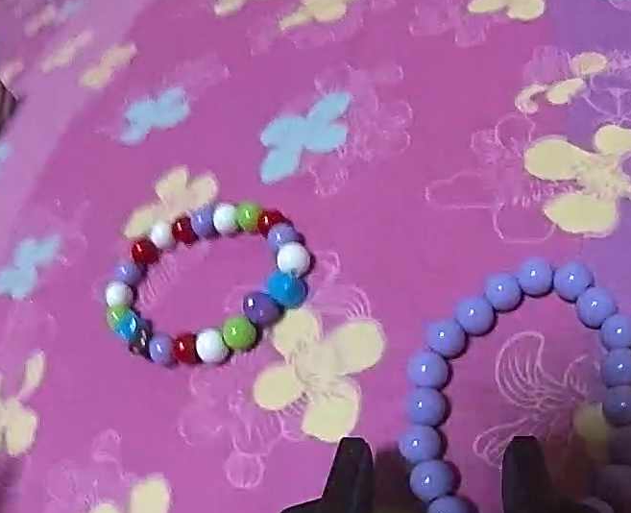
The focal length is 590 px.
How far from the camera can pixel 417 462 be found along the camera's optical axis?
0.129 meters

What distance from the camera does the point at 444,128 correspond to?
18.9cm

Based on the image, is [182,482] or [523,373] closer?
[523,373]

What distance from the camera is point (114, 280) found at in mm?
211

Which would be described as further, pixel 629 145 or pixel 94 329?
pixel 94 329

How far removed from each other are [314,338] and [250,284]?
0.032 m

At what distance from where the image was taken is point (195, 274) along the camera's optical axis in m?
0.197

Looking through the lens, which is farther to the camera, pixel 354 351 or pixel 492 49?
pixel 492 49

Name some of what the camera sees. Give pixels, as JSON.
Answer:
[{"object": "multicoloured bead bracelet", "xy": [210, 285]}, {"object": "purple bead bracelet", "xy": [522, 384]}]

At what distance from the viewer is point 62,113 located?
0.326 metres

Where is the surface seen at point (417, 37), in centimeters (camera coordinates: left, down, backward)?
(-3.8, -8.8, -22.5)

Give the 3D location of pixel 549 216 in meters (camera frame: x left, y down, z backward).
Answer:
(-0.064, -0.012, -0.153)

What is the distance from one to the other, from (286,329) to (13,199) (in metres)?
0.210

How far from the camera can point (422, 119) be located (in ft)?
0.641

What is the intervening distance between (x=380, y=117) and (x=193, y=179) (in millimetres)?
76

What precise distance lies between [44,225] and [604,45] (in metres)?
0.250

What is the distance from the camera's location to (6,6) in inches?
25.17

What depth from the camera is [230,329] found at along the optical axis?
168mm
